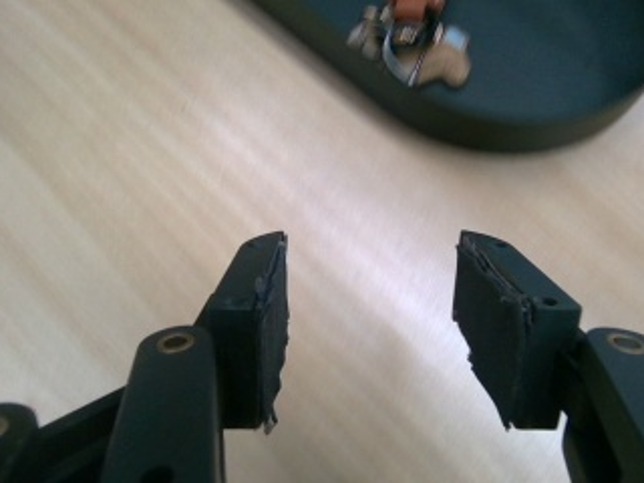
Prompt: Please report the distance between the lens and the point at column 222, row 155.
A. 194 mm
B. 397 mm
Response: A

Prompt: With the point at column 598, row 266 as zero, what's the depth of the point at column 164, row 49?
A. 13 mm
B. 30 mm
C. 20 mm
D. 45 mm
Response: D

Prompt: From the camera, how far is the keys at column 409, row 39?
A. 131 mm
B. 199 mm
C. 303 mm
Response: B

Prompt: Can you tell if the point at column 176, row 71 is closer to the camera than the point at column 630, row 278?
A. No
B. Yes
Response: A

